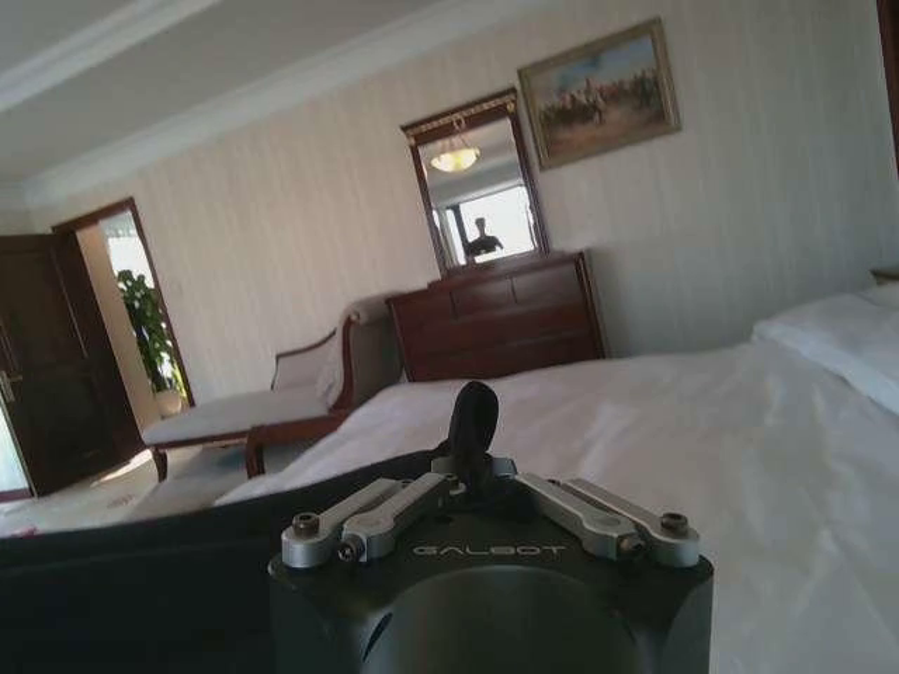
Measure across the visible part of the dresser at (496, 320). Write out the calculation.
Physical size: about 113.8 cm
Edge pixels: (399, 338), (595, 302)
Size in the image = sqrt((595 - 399)^2 + (338 - 302)^2) = 199 px
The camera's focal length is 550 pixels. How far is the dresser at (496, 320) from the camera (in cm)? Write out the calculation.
Distance from the camera = focal length * physical size / size in the image = 550 * 113.8 / 199 = 314.5 cm
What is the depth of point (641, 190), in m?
3.146
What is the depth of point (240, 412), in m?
3.491
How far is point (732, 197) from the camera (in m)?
3.005
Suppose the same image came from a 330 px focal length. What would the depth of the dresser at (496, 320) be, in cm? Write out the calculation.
Distance from the camera = focal length * physical size / size in the image = 330 * 113.8 / 199 = 188.7 cm
